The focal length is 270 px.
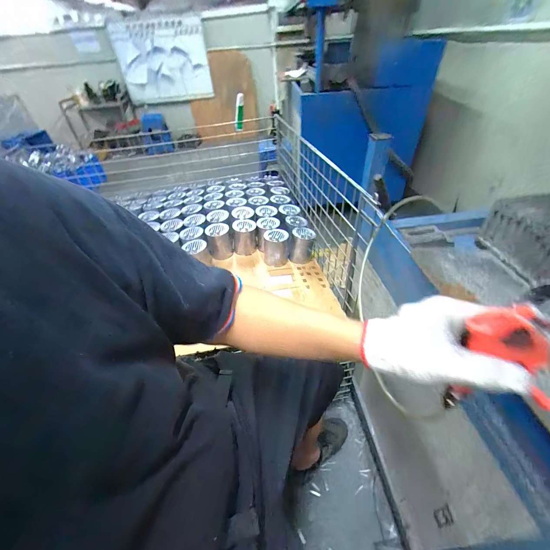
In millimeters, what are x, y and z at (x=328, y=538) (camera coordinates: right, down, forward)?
(167, 824, 828)

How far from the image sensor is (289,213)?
108.0 cm

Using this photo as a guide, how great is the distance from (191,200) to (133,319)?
107.8 centimetres

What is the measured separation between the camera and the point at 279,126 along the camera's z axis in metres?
1.242

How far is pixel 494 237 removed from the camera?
0.528 m

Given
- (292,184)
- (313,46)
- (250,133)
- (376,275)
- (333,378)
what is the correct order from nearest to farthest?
(333,378) < (376,275) < (292,184) < (250,133) < (313,46)

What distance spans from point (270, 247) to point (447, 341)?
74.1cm

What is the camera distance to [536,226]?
0.454 metres

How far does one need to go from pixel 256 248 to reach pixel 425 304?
79.8 cm

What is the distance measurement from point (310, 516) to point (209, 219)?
1.092m

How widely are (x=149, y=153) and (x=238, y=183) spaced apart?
1.445 feet

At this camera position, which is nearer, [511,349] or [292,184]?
[511,349]

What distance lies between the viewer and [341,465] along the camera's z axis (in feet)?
3.149

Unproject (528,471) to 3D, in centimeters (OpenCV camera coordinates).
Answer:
(31.9, 24.7, 33.4)

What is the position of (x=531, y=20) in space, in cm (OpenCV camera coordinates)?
(125.8, -124.5, 129.8)

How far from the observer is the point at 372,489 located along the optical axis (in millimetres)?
885

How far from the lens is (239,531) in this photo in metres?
0.321

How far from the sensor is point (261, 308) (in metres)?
0.393

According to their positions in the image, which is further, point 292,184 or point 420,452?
point 292,184

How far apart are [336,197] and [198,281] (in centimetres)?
55.3

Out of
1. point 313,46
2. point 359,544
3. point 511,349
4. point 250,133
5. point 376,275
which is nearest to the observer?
point 511,349

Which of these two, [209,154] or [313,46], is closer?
[209,154]

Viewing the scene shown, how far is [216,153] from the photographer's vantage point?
4.553ft
